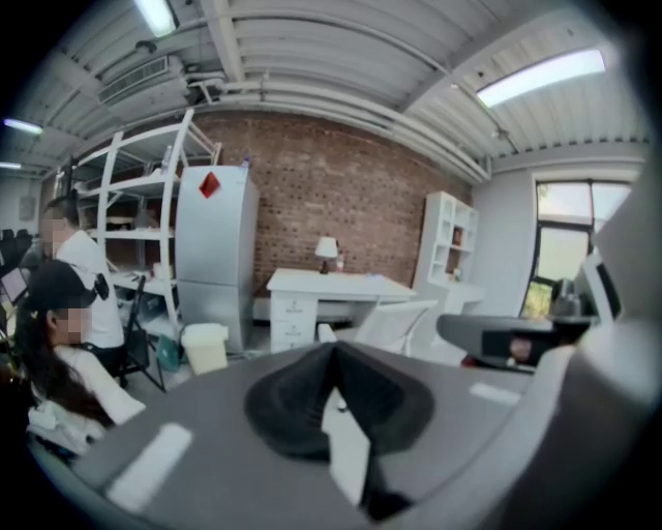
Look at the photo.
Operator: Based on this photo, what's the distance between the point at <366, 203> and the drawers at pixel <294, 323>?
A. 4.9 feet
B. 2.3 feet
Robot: A
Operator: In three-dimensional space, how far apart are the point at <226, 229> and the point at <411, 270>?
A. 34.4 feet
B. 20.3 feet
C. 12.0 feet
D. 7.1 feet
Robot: D
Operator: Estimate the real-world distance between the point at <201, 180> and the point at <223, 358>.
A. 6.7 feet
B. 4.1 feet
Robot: B
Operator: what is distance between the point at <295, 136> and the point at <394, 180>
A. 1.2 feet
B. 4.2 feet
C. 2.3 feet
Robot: B
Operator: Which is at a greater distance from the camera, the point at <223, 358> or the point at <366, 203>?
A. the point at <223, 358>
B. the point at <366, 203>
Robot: B
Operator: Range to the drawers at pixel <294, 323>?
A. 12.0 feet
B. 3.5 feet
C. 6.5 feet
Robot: B
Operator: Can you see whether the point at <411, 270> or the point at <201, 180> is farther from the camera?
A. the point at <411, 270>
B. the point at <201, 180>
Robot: A
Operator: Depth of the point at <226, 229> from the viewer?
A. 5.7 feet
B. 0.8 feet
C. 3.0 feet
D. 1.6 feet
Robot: C
